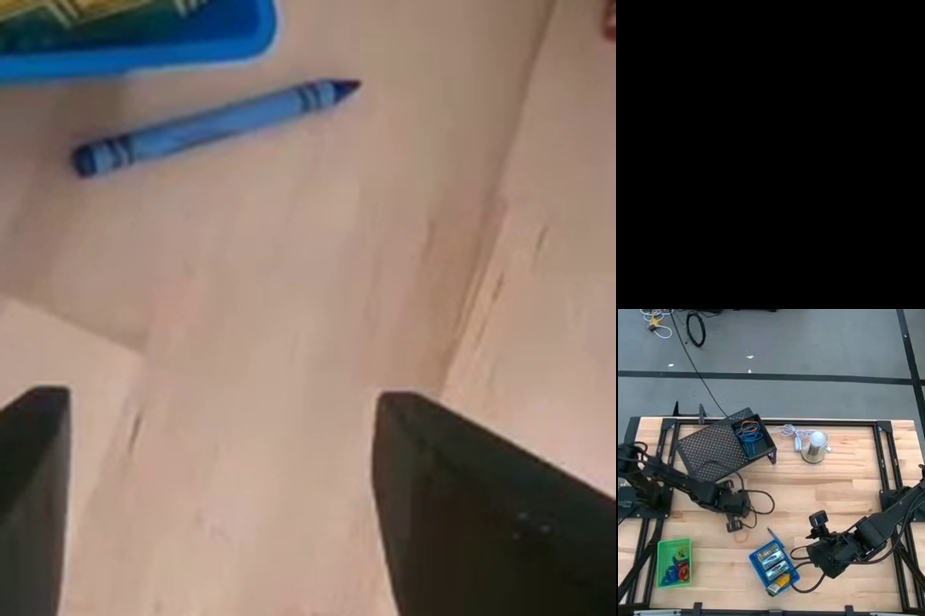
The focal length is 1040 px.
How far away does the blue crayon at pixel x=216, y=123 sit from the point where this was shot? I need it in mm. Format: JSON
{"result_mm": 291}

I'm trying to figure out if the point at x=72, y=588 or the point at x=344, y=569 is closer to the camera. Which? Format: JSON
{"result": "point at x=72, y=588"}

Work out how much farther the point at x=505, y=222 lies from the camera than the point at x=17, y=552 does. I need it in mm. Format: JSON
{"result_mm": 269}

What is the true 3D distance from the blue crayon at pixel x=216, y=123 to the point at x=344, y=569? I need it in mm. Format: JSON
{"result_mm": 133}

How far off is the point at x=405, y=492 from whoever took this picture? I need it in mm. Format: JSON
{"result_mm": 101}

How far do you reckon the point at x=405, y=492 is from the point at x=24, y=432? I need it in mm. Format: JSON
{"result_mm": 36}

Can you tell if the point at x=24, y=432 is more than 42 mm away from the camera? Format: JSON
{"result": true}

